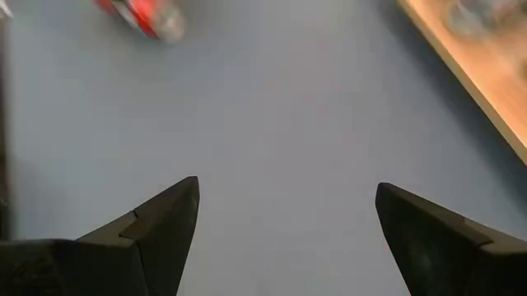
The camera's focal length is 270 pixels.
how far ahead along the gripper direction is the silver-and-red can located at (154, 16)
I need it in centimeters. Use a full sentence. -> For the fingertips to be even with the silver-and-red can located at (154, 16), the arm must advance 29.1 centimeters.
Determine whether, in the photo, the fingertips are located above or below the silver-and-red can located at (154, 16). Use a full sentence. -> The fingertips appear below the silver-and-red can located at (154, 16) in the photo.
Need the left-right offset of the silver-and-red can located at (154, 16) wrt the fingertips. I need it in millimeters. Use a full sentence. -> The lateral move that lines the hand up with the silver-and-red can located at (154, 16) is 159 millimeters left.
